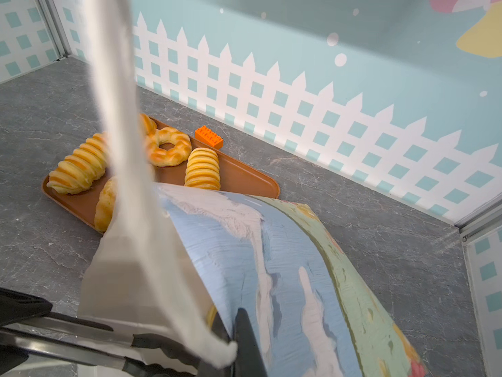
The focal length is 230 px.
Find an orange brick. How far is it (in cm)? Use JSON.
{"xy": [204, 134], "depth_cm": 52.5}
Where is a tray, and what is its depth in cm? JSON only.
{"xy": [243, 179], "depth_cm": 48.0}
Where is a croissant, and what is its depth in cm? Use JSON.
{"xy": [82, 168], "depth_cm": 40.1}
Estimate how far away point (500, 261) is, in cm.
42.8
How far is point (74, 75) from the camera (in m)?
0.639
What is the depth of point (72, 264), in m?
0.341
